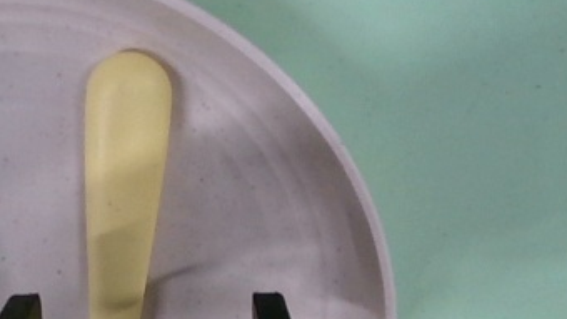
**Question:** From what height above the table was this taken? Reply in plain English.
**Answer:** It's 16.9 centimeters up.

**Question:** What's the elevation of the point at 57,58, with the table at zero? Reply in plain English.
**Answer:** Its height is 0.0 centimeters.

